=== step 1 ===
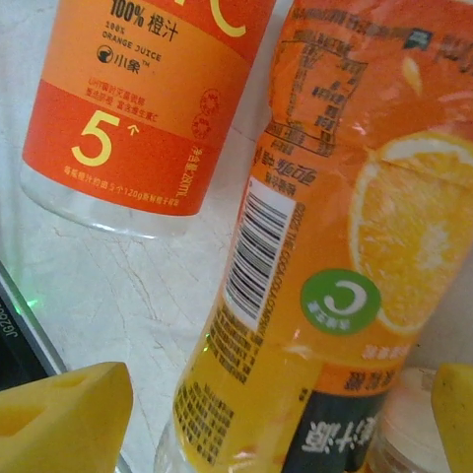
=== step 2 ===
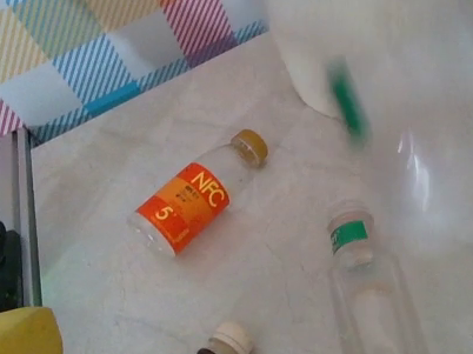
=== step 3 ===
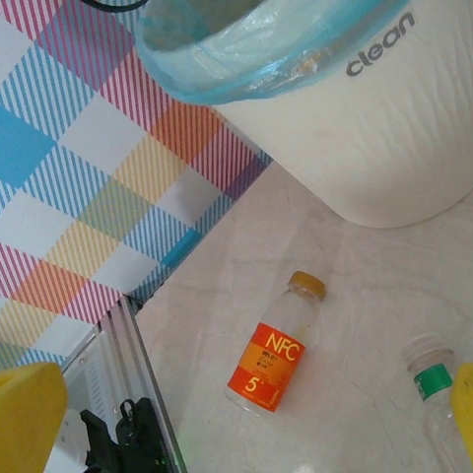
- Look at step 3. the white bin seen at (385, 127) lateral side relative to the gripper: Right
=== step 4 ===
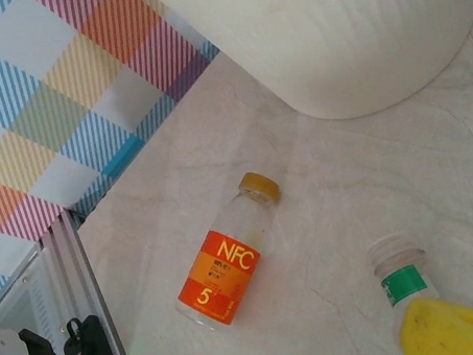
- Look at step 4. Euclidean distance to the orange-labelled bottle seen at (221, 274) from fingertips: 30 cm
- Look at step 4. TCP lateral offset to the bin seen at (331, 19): Right: 10 cm
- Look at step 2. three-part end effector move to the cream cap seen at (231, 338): Left: 4 cm; down: 21 cm; forward: 19 cm
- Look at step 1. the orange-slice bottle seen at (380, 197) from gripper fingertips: 5 cm
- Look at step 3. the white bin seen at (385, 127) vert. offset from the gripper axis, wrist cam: Up: 2 cm
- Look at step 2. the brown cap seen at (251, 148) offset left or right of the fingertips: Left: 4 cm
